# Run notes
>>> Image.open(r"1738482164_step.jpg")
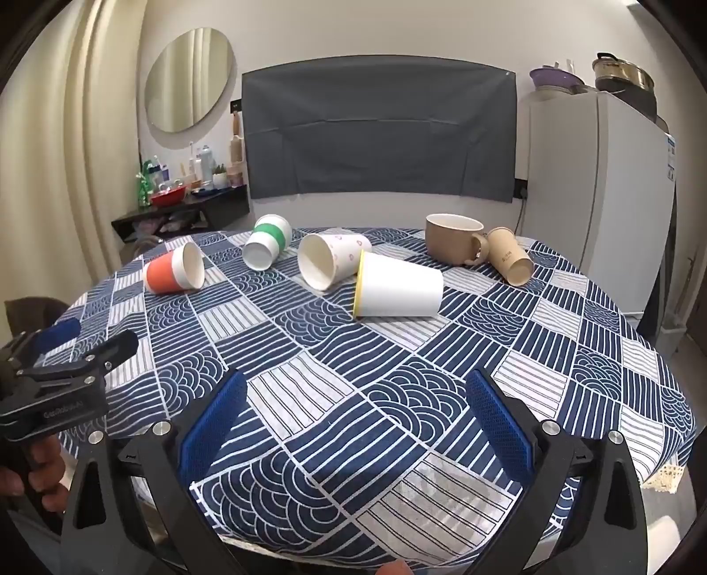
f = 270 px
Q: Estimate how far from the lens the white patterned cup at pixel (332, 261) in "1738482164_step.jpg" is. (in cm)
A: about 35.1 cm
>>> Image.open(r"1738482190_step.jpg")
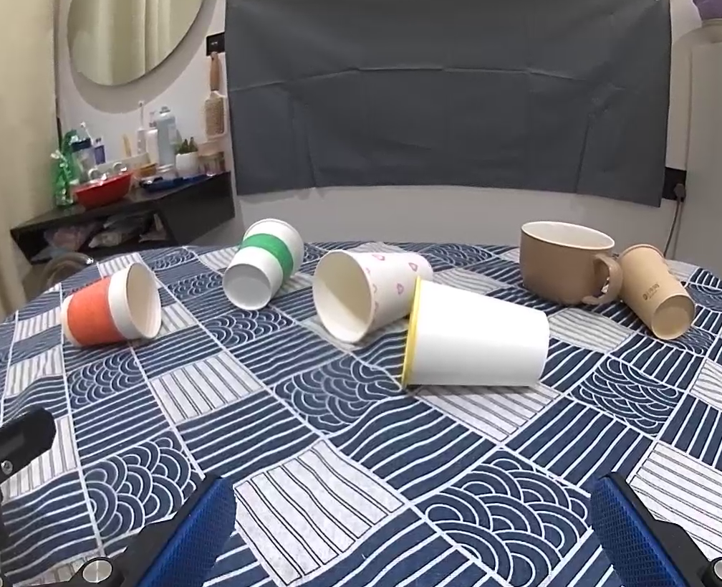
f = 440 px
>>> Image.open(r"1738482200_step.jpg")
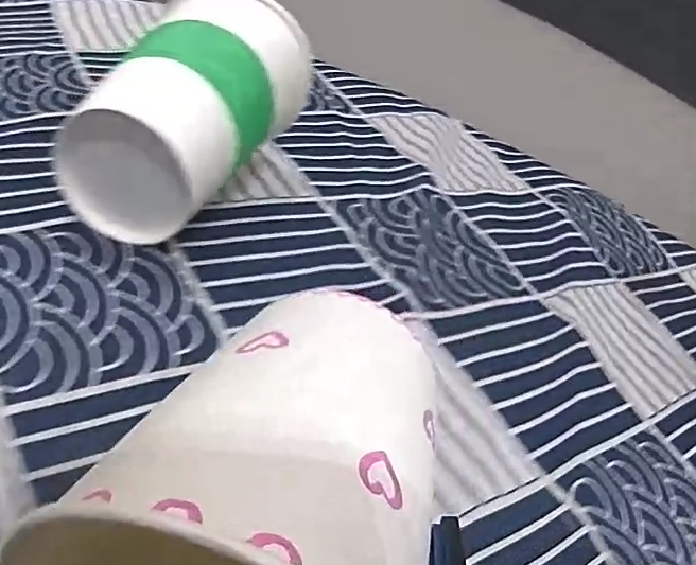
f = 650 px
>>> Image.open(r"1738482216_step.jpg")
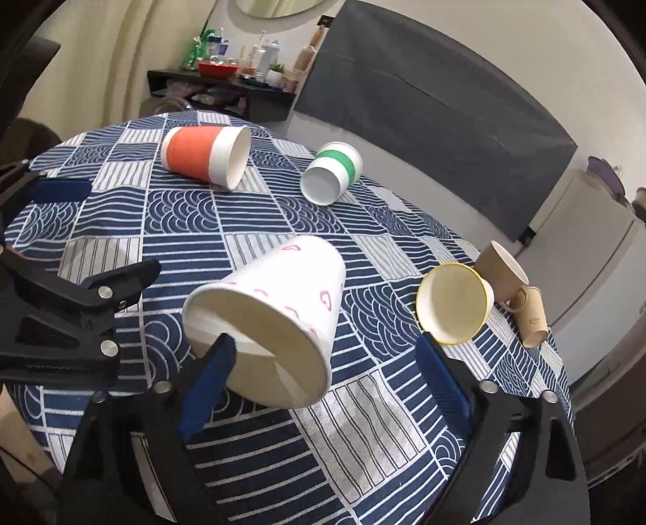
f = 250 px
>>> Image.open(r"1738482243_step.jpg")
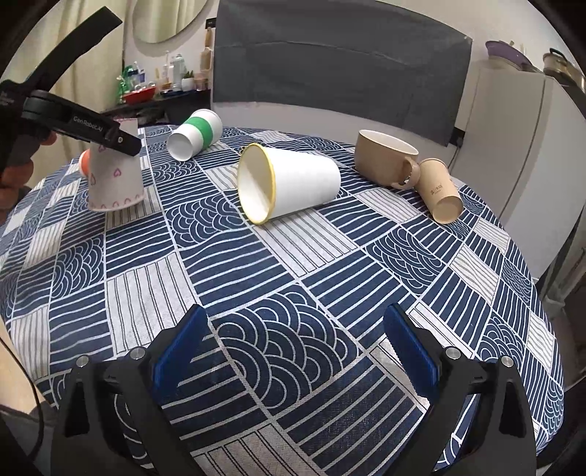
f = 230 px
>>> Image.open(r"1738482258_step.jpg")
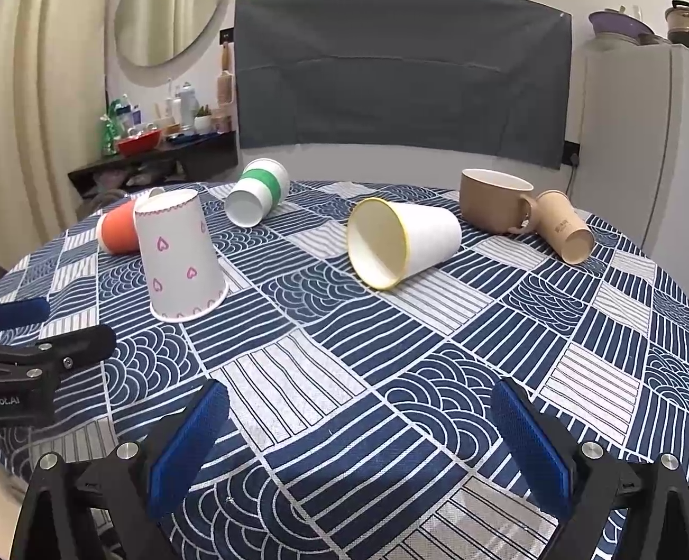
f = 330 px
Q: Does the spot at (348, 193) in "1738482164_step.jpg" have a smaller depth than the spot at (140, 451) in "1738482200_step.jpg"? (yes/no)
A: no
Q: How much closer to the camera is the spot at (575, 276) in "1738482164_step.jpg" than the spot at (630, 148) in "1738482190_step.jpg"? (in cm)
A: 55.7 cm
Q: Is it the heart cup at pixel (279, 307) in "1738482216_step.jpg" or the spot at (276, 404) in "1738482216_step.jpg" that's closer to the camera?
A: the heart cup at pixel (279, 307) in "1738482216_step.jpg"
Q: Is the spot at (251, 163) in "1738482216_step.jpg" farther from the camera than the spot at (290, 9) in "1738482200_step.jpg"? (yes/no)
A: no
